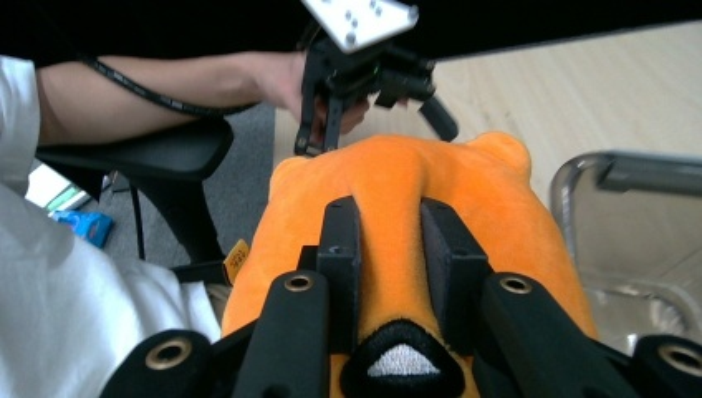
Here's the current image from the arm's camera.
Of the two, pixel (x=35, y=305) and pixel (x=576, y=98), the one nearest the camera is pixel (x=35, y=305).
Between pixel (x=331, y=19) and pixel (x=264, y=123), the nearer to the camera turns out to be pixel (x=331, y=19).
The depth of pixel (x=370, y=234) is 9 centimeters.
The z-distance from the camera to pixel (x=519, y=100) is 45 centimeters.
